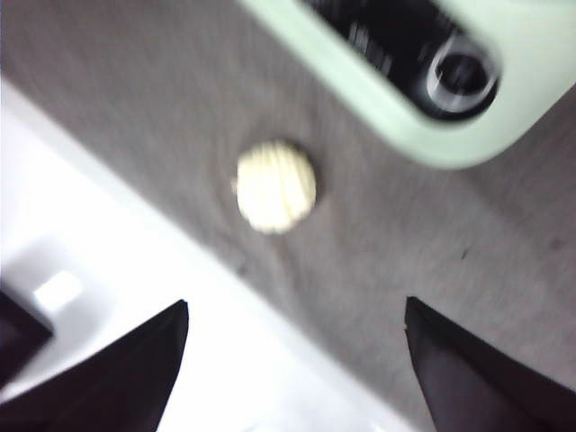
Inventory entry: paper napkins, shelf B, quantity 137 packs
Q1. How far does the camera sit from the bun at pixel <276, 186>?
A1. The depth at the bun at pixel <276, 186> is 25.7 centimeters.

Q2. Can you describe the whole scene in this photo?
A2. A pale, cream-coloured round object with ridges sits on a grey-brown surface. Near the top is part of a light green object with a black panel, and a white area runs along the lower left. Two dark gripper fingers reach in from the bottom edge, and the view is tilted and a little blurry.

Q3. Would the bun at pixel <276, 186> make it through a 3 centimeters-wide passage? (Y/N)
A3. N.

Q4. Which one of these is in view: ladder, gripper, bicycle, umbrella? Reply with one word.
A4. Gripper

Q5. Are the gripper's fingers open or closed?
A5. Open, with a gap between them

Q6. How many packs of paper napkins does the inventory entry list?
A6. The entry lists 137 packs of paper napkins.

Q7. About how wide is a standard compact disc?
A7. A standard compact disc is about 12 centimetres wide.

